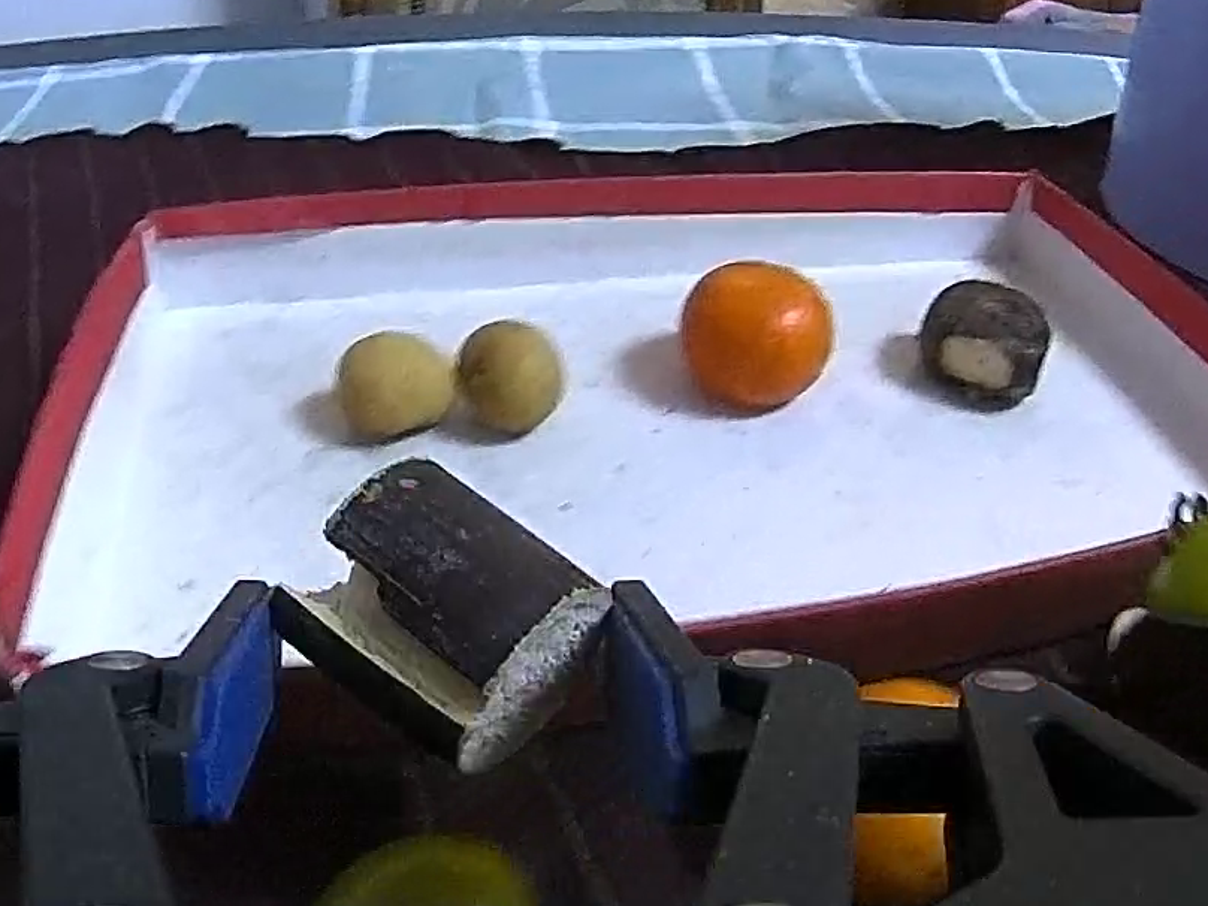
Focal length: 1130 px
Would the dark chunk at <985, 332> be on the right or left hand side of a person facing the camera head-on?
left
If you nudge a selection box from the dark chunk to the tan kiwi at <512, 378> on this image using arrow keys, do you press left or right?
left
If a sheet slid horizontally across the camera's lens and covered the orange at <752, 319> before the tan kiwi, which side did it come in from, left or right?
right
